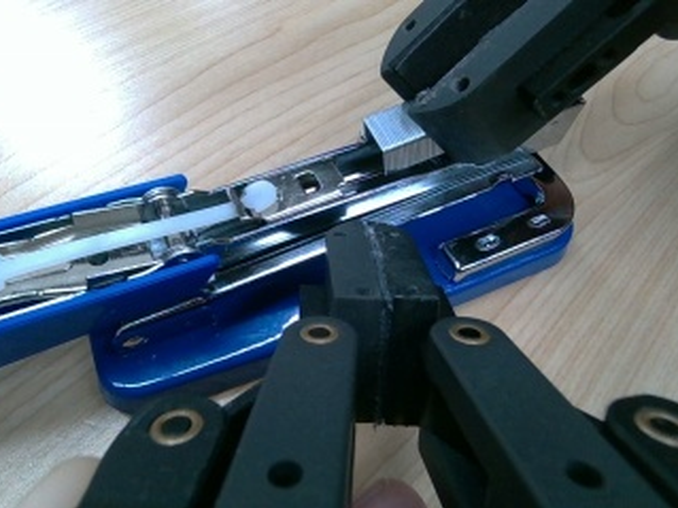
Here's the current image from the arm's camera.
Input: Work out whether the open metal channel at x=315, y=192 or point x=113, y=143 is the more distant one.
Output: point x=113, y=143
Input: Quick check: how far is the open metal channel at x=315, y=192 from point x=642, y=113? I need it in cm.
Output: around 15.5 cm
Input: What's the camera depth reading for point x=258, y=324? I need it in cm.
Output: around 10.6 cm
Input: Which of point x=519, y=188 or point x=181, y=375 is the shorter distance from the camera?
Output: point x=181, y=375
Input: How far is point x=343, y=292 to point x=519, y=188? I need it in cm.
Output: around 8.7 cm
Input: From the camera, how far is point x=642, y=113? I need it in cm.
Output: around 18.6 cm
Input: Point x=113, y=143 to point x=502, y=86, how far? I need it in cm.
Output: around 12.1 cm
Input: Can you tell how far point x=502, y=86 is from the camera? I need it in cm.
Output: around 8.6 cm
